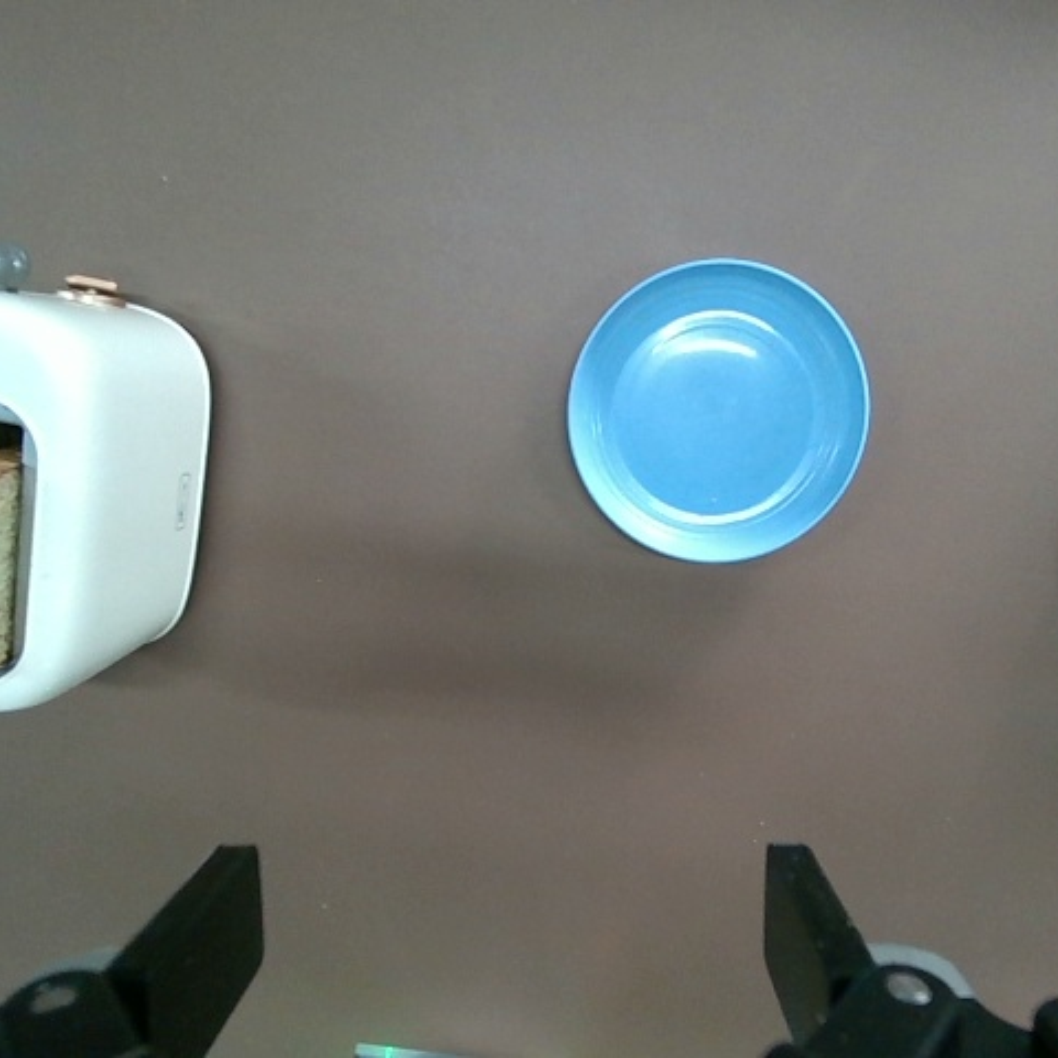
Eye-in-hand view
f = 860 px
Q1. To pick up the blue plate at (721, 395), how wide is it across in cm?
A1. 19.8 cm

Q2. How much distance separates the camera from the blue plate at (721, 395) in cm?
A2. 58.1 cm

